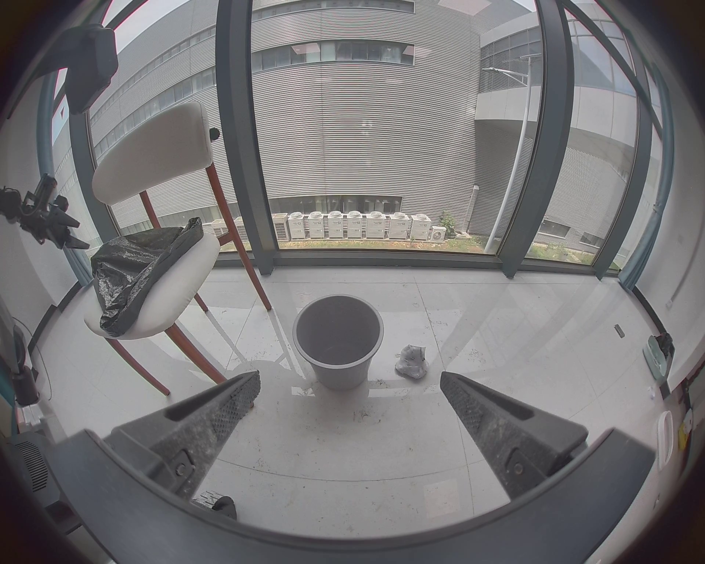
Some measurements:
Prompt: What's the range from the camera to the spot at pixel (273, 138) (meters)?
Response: roughly 0.674 meters

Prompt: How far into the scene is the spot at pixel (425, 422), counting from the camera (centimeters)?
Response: roughly 45.7 centimeters

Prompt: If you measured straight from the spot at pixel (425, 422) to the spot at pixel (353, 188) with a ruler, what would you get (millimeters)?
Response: roughly 950 millimeters

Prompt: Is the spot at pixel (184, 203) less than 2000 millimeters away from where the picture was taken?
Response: yes

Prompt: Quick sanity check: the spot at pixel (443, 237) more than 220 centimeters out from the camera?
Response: no

